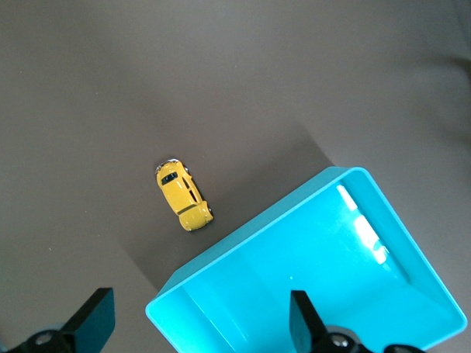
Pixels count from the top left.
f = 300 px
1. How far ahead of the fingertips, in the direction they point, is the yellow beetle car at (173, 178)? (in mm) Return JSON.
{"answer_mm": 261}
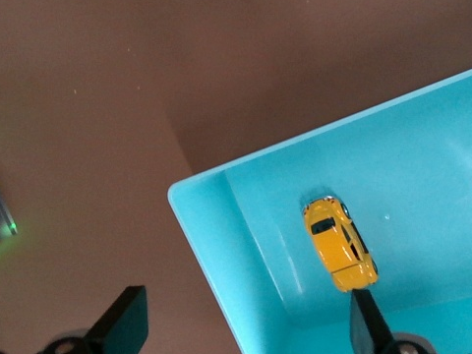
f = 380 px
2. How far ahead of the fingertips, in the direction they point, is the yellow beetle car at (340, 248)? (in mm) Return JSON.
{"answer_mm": 206}
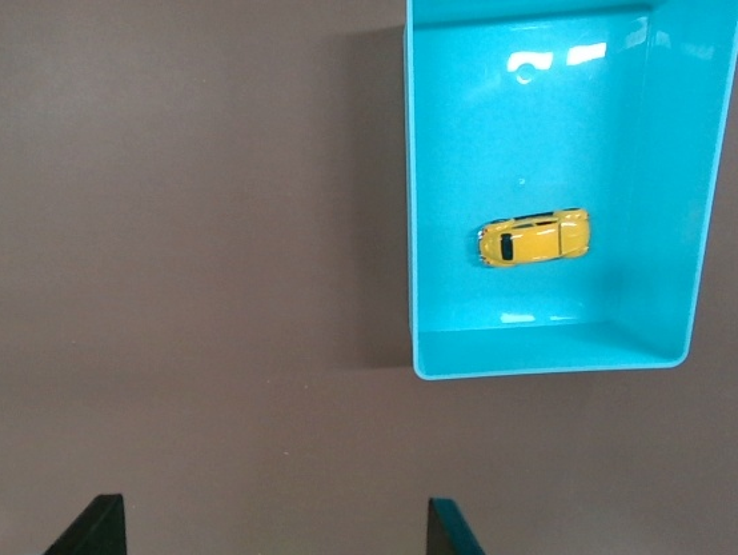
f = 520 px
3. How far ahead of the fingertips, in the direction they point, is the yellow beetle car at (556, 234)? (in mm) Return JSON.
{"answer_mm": 333}
